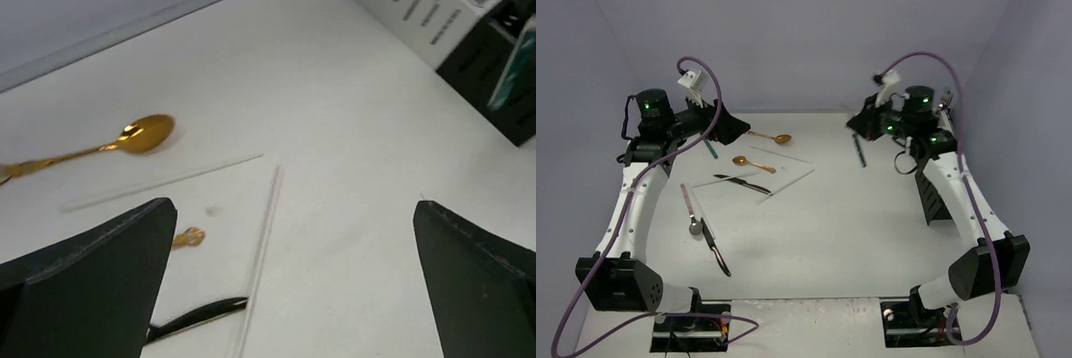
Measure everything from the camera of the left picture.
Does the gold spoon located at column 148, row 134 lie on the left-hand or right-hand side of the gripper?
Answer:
Left.
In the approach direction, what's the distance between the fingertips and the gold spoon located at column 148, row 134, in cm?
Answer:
24.9 cm.
